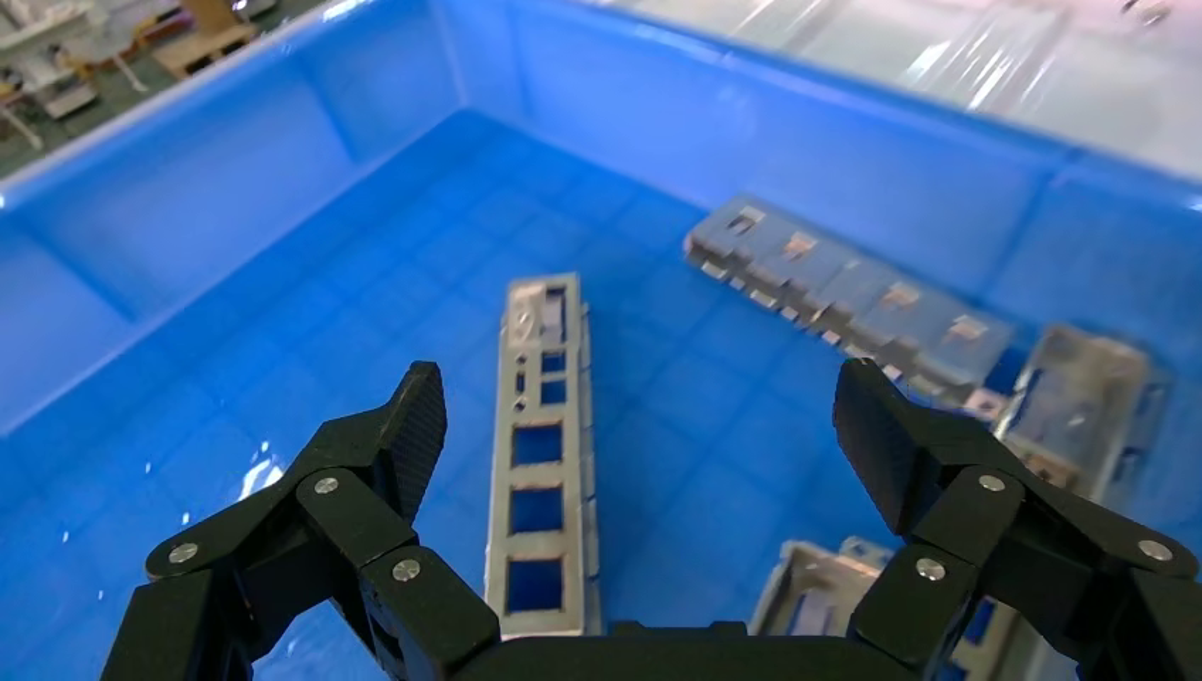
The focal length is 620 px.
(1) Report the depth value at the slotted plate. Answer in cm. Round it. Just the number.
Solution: 23
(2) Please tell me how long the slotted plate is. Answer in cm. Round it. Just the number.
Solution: 12
